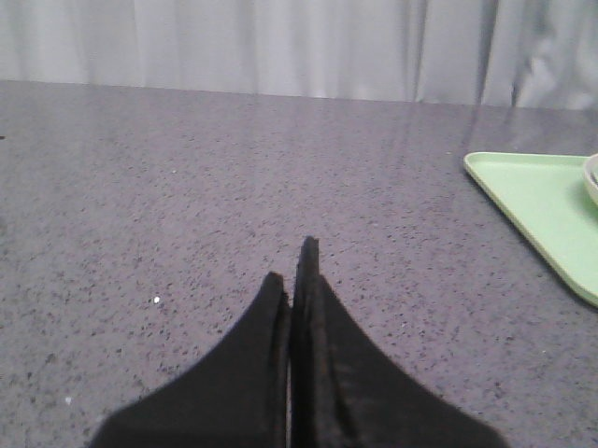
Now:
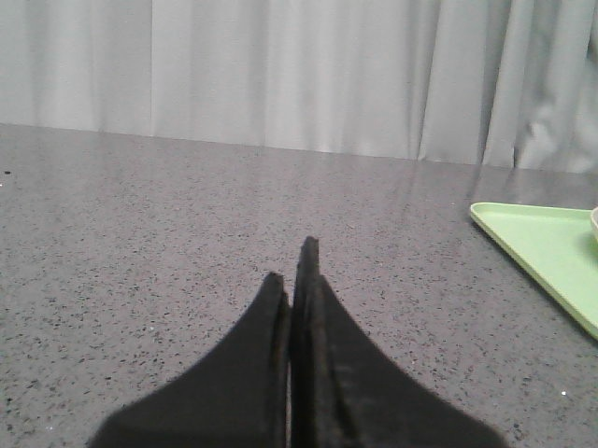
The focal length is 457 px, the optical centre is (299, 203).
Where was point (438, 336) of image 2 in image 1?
[428, 297]
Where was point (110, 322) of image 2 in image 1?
[117, 295]
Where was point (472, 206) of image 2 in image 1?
[466, 157]
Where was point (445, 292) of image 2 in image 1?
[436, 251]
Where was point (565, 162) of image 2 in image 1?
[565, 99]
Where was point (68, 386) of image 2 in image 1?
[83, 360]
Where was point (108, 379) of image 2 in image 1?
[119, 351]
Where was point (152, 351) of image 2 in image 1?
[158, 322]
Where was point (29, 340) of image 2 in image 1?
[42, 315]
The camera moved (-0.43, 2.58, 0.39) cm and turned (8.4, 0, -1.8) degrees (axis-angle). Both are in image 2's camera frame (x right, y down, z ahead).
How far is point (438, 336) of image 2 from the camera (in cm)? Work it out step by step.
In image 1: (428, 297)
Lens distortion: small
Without the rotation = (428, 297) rotated by (-8.4, 0, 1.8) degrees = (429, 374)
Shift in y = 374 - 336 = 38 px
Pixels from centre = 374 - 203 = 171 px
Depth = (focal length * move down - pixels from centre * move ahead) / shift = (457 * 2.58 - 171 * 0.39) / 38 = (1179.06 - 66.69) / 38 = 1112.37 / 38 = 29.3 cm
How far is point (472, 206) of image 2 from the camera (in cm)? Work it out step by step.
In image 1: (466, 157)
Lens distortion: small
Without the rotation = (466, 157) rotated by (-8.4, 0, 1.8) degrees = (466, 229)
Shift in y = 229 - 206 = 23 px
Pixels from centre = 229 - 203 = 26 px
Depth = (focal length * move down - pixels from centre * move ahead) / shift = (457 * 2.58 - 26 * 0.39) / 23 = (1179.06 - 10.14) / 23 = 1168.92 / 23 = 50.8 cm
